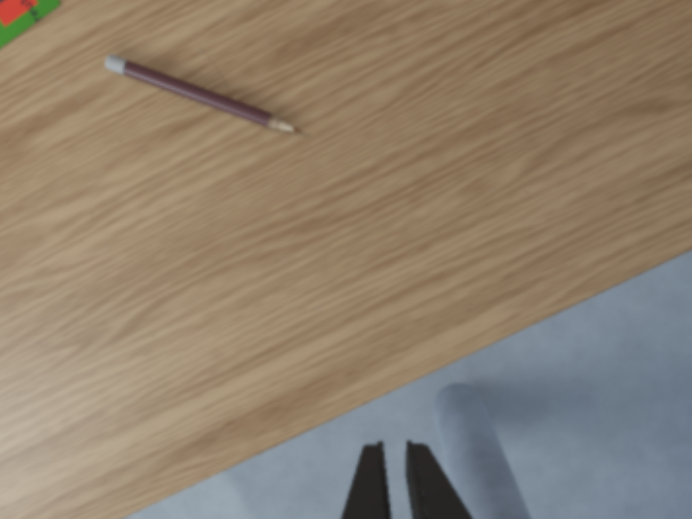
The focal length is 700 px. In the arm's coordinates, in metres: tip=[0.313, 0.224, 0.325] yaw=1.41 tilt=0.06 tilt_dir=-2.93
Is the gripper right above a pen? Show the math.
Pen: pixel (195, 92)
Spot straight below the gripper: (367, 205)
Error right in the image ~ -0.090 m
Error up in the image ~ 0.061 m
Image right, in the arm's axes = (cos(yaw), sin(yaw)) = (cos(1.41), sin(1.41)) = (0.160, 0.987)
Image up, in the arm's axes = (-sin(yaw), cos(yaw)) = (-0.987, 0.160)
Move = error right * image right + error up * image up = -0.090 * (0.160, 0.987) + 0.061 * (-0.987, 0.160) = (-0.075, -0.079) m
Target = tip + move = (0.313, 0.224) + (-0.075, -0.079) = (0.238, 0.145) m
Length of the move = sqrt((-0.075)**2 + (-0.079)**2) = 0.109 m
Lined up (within 0.02 m)? 0.109 >= 0.02, so no
